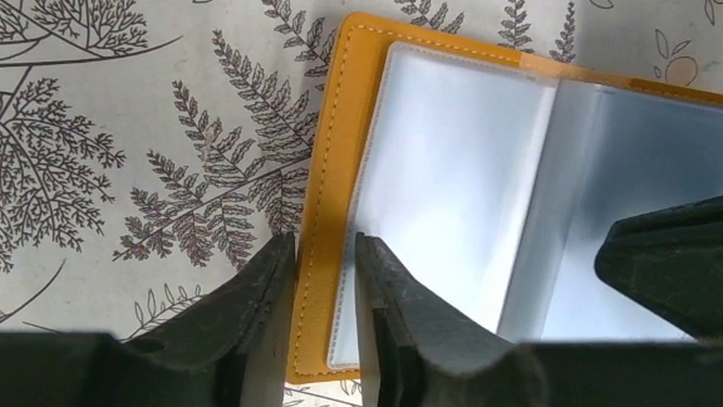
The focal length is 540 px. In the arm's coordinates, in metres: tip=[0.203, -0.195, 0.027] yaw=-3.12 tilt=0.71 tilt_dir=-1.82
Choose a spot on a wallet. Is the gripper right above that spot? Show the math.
Wallet: pixel (493, 148)
Going straight down, the gripper lands at: (326, 246)
Error right in the picture ≈ 0.052 m
Error up in the picture ≈ 0.025 m
Picture right, in the arm's axes = (cos(yaw), sin(yaw)) = (cos(-3.12), sin(-3.12)) = (-1.000, -0.022)
Picture up, in the arm's axes = (-sin(yaw), cos(yaw)) = (0.022, -1.000)
Move = error right × picture right + error up × picture up = 0.052 × (-1.000, -0.022) + 0.025 × (0.022, -1.000) = (-0.051, -0.026) m
Target = tip + move = (0.203, -0.195) + (-0.051, -0.026) = (0.152, -0.221) m
Distance to move = √((-0.051)² + (-0.026)²) = 0.057 m
Lined up (within 0.02 m)? 0.057 ≥ 0.02, so no
